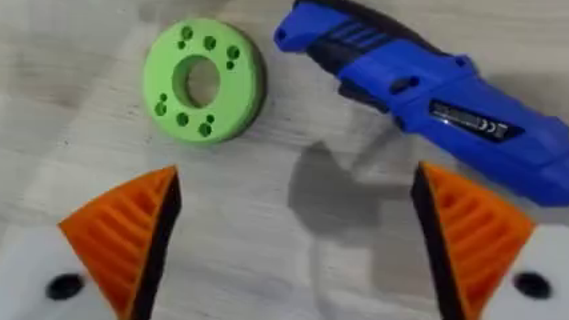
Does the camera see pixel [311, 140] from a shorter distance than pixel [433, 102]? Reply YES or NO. NO.
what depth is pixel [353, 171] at 33.7cm.
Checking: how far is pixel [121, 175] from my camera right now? 39.2cm.
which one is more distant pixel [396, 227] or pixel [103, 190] Pixel [103, 190].
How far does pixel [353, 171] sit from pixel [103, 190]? 20.5cm.
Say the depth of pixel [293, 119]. 34.7cm.
